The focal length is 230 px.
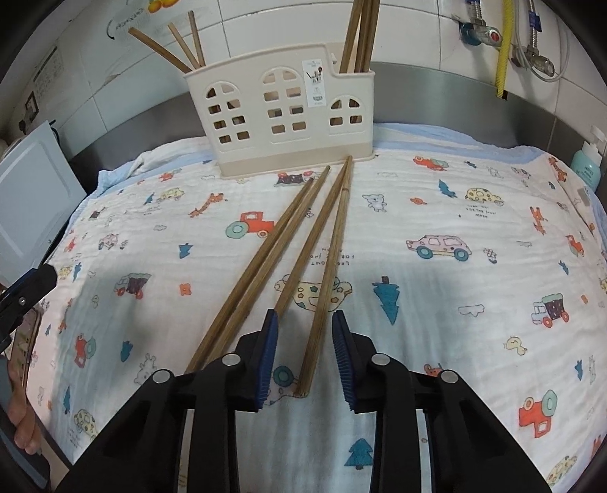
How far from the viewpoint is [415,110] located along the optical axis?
0.280 meters

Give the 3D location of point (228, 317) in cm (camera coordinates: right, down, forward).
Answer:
(-5.1, 4.1, 15.0)

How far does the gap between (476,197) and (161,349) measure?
0.323 metres

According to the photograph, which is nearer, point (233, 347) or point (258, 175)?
point (233, 347)

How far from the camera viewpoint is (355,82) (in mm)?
180

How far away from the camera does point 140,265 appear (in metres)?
0.194

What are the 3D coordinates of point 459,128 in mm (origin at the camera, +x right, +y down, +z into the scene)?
(267, -220, 285)

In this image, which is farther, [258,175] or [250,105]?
[258,175]

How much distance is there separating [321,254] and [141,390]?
0.143 m

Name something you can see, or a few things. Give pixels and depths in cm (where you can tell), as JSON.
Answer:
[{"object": "yellow hose", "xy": [504, 45]}, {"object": "cream utensil holder", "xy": [280, 110], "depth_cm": 20.1}, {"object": "teal bottle", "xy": [585, 167]}, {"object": "cartoon-print cloth", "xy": [417, 273], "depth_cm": 15.0}]

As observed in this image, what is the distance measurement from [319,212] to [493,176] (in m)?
0.243

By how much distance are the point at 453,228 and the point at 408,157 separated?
0.419ft

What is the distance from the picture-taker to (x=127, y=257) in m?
0.205

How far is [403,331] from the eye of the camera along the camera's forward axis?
0.415 ft

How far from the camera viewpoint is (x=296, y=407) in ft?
0.358

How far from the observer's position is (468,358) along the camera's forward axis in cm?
10.7

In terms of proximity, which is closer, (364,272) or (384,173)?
(364,272)

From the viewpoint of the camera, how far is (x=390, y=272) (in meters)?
0.154
